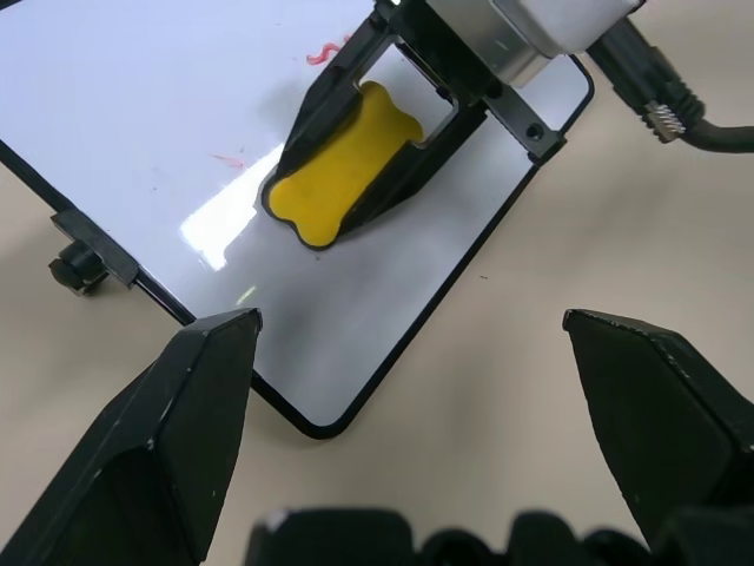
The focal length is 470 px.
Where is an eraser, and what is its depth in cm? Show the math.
Location: (335, 165)
Edge pixels: (293, 223), (397, 109)
Span in the image = sqrt((397 - 293)^2 + (223 - 109)^2) = 154 px
True span: about 5.9 cm
Depth = focal length * true span / span in the image = 470 * 5.9 / 154 = 18.0 cm
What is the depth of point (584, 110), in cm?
26.4
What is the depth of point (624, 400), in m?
0.081
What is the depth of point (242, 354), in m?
0.093
